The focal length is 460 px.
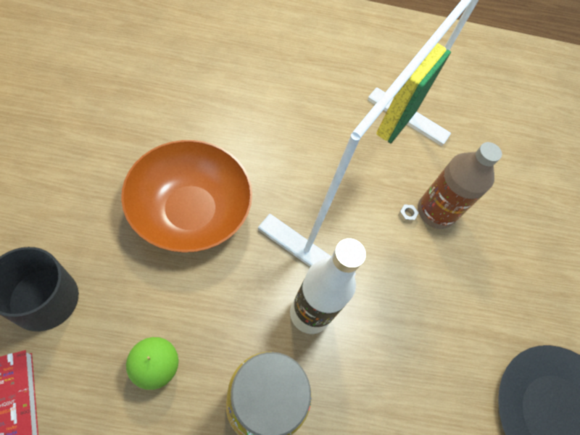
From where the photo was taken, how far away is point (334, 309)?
1.763 ft

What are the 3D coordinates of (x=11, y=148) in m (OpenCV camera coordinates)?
(-0.432, -0.107, 0.715)

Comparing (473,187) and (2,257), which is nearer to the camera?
(2,257)

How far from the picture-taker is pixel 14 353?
0.568 metres

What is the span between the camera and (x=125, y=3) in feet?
2.898

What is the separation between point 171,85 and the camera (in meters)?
0.810

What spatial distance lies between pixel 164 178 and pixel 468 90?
1.983 ft

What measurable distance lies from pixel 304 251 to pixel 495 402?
33.9cm

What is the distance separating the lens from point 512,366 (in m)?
0.652

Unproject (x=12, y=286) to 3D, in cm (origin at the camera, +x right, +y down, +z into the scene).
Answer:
(-36.8, 9.2, 61.2)

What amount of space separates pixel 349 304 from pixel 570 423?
341mm

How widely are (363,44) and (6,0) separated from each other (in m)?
0.673

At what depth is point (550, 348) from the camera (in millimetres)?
671

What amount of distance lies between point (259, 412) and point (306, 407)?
0.047m

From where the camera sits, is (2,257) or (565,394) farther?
(565,394)

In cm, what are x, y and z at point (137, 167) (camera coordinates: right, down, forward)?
(-22.4, -7.4, 67.7)

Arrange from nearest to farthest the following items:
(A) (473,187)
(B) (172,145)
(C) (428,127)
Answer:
(A) (473,187), (B) (172,145), (C) (428,127)

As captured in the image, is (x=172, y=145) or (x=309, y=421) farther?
(x=172, y=145)

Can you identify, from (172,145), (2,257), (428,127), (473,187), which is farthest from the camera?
(428,127)

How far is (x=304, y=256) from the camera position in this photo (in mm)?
687

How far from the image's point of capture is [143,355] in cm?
55.3

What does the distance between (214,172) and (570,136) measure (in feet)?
2.228

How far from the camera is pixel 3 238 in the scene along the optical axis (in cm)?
65.1
